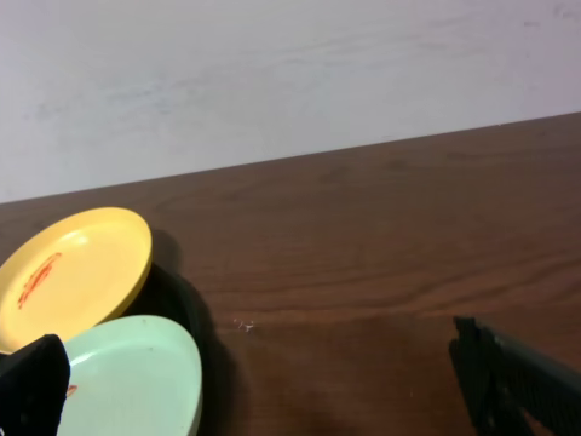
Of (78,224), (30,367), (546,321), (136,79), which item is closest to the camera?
(30,367)

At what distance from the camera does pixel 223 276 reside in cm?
39.2

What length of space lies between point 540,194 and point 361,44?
10.95 inches

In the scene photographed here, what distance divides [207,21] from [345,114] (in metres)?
0.23

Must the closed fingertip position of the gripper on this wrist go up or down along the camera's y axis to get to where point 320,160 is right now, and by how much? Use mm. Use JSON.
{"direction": "up", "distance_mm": 119}

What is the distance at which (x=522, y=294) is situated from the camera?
12.57 inches

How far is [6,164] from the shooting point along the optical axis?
0.62m

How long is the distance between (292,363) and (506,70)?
0.48m

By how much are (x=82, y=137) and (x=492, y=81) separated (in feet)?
1.98

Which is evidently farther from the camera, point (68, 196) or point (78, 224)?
point (68, 196)

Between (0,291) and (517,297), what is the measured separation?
0.48 m

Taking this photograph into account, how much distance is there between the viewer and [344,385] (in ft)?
0.90

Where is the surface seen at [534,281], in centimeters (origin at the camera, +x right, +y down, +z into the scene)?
(19.1, 5.0, 33.0)

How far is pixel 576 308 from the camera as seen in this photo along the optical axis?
30.2 centimetres

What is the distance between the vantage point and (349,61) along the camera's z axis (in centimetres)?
53.7

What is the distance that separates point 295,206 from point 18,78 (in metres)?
0.46

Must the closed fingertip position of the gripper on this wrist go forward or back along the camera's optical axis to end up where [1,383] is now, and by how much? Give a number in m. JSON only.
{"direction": "back", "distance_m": 0.027}

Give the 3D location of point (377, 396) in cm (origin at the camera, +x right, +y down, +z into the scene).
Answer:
(5.6, 11.7, 26.4)

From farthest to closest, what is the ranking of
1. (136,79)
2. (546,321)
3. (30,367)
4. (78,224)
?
1. (136,79)
2. (78,224)
3. (546,321)
4. (30,367)

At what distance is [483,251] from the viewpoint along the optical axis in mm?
369

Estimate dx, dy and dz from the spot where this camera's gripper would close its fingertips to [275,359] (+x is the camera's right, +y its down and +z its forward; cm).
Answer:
(-0.2, 7.3, 20.5)

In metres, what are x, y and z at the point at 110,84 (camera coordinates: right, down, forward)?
(-0.264, -0.197, 0.550)

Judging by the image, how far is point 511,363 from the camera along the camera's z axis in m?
0.08

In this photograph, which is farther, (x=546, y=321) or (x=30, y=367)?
(x=546, y=321)

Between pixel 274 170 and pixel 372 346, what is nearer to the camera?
pixel 372 346

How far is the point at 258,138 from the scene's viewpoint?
595 millimetres

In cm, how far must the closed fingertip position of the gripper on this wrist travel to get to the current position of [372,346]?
22.2
